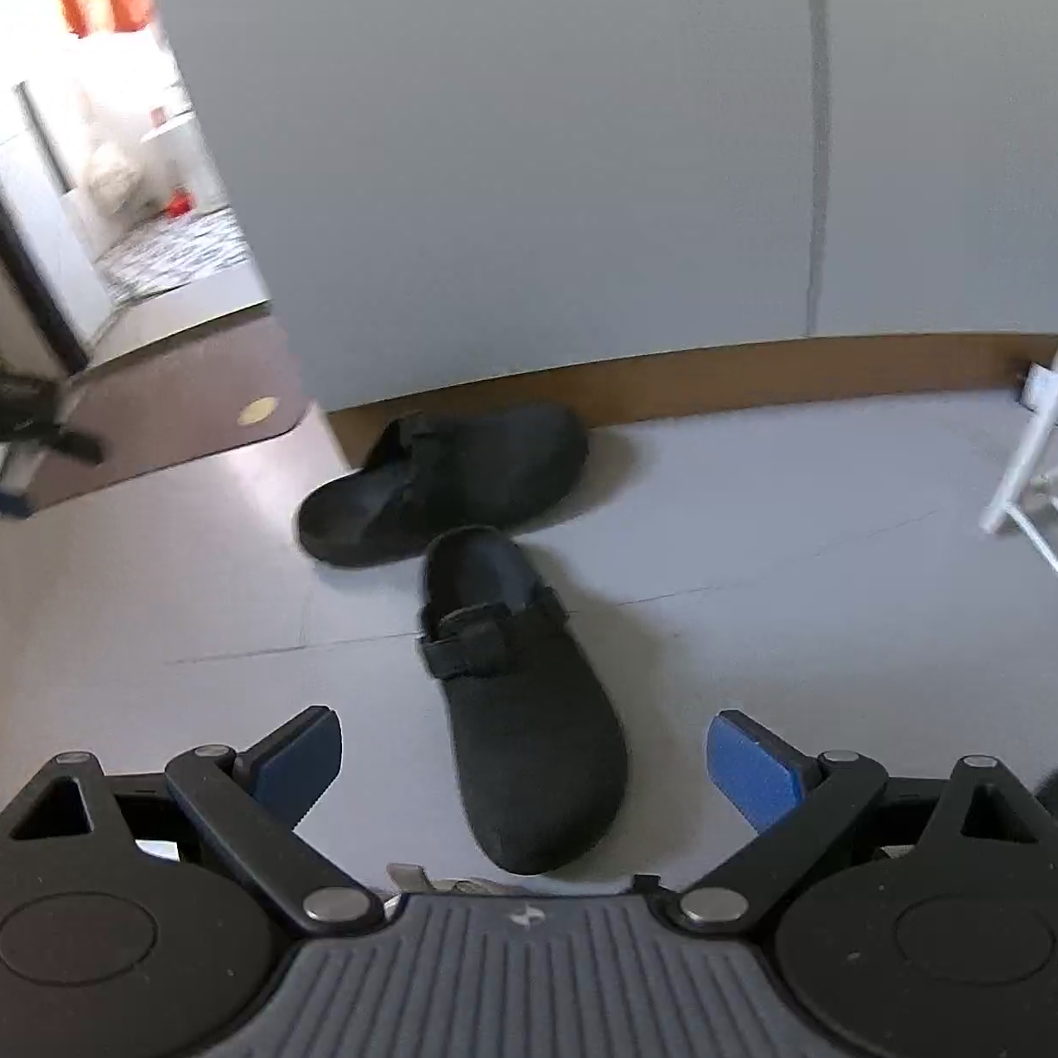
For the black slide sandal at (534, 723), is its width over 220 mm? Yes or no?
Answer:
no
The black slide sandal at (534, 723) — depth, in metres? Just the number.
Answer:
0.420
